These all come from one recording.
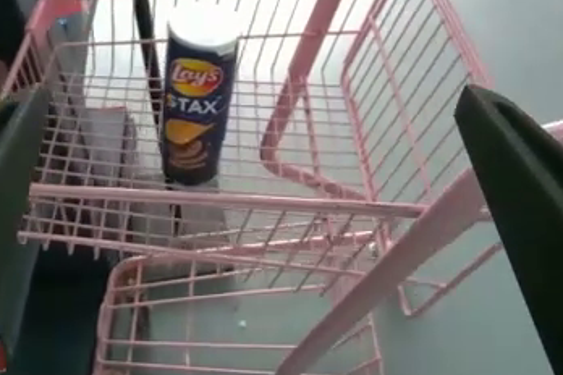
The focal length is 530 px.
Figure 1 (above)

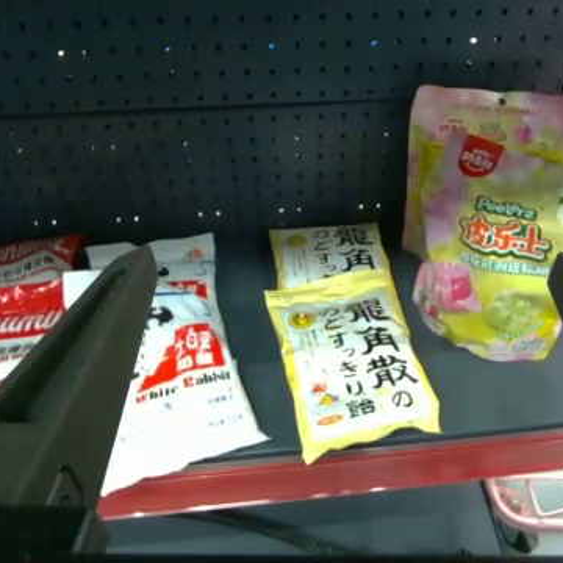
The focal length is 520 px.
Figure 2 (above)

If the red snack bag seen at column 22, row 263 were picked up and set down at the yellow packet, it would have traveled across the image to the right.
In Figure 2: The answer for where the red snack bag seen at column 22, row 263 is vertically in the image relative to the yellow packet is up.
